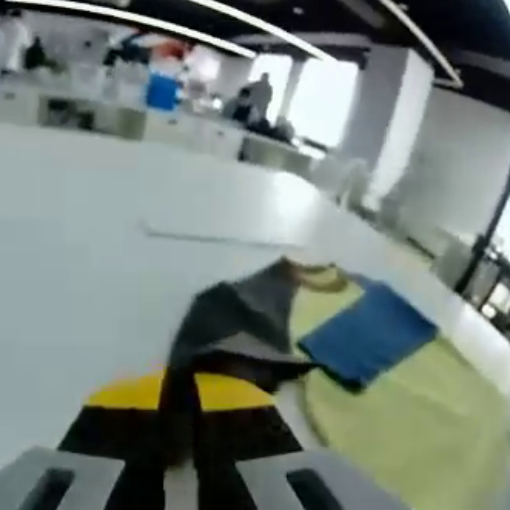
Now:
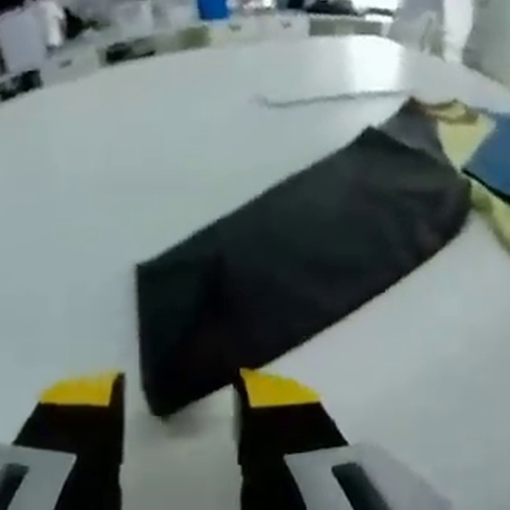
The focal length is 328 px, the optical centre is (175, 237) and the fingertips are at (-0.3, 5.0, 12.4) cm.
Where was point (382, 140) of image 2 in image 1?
[230, 298]
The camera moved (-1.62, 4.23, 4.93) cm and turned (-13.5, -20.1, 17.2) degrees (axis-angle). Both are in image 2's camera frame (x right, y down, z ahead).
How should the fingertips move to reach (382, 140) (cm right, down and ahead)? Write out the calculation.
Match in image 1: (230, 298)
Lens distortion: too large to triangulate
Estimated depth ≈ 24.9 cm
Right of the camera ≈ 19.1 cm
Down from the camera ≈ -8.8 cm
Offset = (right, down, depth) - fingertips = (19.1, -8.8, 24.9) - (-0.3, 5.0, 12.4) = (19.4, -13.8, 12.5) cm
Would the fingertips close on that exact spot? no
